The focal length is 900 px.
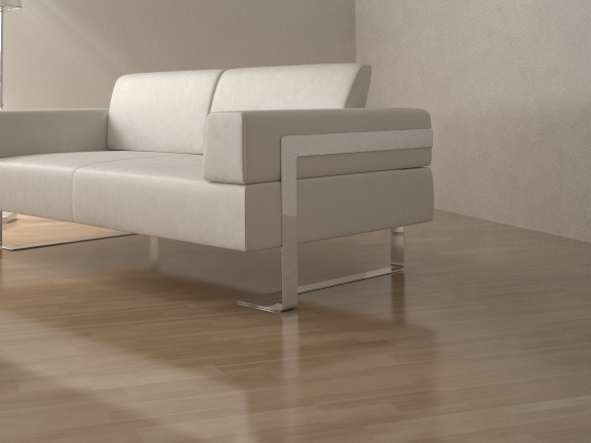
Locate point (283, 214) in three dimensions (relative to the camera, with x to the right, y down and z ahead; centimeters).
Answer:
(-3, -2, 264)

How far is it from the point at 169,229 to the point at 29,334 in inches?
21.2

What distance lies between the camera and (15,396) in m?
1.95

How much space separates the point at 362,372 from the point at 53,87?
367cm

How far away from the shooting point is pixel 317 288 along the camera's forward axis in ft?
9.80

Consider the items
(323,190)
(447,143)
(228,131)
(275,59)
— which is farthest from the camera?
(275,59)

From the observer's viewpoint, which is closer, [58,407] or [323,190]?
[58,407]

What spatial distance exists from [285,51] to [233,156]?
3305mm

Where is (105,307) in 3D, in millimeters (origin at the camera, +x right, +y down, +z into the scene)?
(-567, 249, 2755)

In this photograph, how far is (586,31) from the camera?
3.77 metres

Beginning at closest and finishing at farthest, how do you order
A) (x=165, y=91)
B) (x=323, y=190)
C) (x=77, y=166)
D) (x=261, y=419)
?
(x=261, y=419) < (x=323, y=190) < (x=77, y=166) < (x=165, y=91)

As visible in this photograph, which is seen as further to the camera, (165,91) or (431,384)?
(165,91)

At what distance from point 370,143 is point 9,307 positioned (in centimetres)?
122

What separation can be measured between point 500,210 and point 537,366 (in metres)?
2.42

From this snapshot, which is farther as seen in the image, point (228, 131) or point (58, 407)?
point (228, 131)

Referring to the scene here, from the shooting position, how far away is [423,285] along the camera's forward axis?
3.05 meters

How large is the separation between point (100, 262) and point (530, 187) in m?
2.01

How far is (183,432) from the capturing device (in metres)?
1.76

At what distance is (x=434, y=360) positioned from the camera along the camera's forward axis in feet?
7.25

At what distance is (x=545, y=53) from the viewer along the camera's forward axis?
405 cm

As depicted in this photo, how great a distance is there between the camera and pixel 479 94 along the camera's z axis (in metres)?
4.58

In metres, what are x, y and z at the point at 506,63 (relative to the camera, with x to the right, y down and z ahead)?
(1.02, -0.76, 4.33)

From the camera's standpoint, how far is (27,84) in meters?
5.18
